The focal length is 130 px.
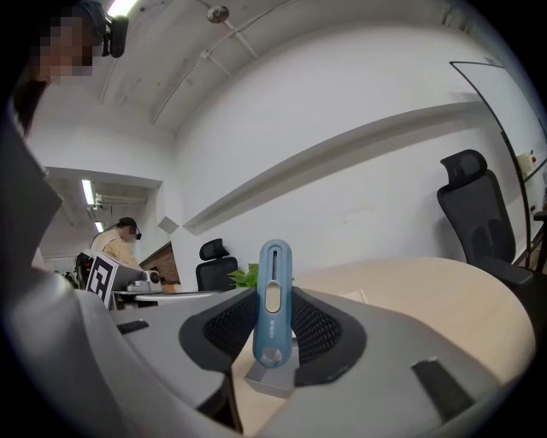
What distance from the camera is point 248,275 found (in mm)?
477

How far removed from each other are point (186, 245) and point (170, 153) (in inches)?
55.98

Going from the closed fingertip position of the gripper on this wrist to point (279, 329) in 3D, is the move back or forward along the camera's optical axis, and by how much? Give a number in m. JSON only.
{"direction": "back", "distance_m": 0.021}

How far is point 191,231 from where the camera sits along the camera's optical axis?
1.480 metres

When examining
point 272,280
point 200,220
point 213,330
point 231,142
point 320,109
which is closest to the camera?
point 213,330

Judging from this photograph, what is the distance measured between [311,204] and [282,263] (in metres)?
0.801

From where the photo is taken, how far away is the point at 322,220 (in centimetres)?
82.2

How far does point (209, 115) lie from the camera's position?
1.202 m

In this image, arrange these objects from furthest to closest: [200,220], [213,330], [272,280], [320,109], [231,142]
[200,220]
[231,142]
[320,109]
[272,280]
[213,330]

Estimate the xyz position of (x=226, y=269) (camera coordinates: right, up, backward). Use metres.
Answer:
(-0.418, -0.459, -1.074)

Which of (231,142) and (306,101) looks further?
(231,142)

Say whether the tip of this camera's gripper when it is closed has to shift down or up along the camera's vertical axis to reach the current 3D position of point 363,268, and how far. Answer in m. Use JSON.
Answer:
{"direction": "down", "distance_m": 0.216}

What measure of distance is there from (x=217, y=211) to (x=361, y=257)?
131.9cm

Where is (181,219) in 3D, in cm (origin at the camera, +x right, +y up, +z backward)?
(-114.8, -0.6, -140.8)

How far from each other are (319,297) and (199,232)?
1662 millimetres

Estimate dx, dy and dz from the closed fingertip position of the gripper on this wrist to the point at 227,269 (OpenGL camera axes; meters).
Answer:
(-0.401, -0.397, -0.966)

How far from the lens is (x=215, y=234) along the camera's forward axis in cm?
130.3

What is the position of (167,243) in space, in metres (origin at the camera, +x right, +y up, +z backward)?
(-1.818, -0.419, -1.809)

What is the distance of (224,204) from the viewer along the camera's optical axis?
1.202 m

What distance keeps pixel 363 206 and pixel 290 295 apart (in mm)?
830

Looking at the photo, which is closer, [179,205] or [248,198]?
[248,198]

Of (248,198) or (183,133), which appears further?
(183,133)

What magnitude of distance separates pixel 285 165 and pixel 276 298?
868 mm

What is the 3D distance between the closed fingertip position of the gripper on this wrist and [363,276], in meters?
0.634

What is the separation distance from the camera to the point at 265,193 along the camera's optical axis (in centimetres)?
101.9

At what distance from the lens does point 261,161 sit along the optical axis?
0.860 metres

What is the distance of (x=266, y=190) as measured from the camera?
3.334 feet
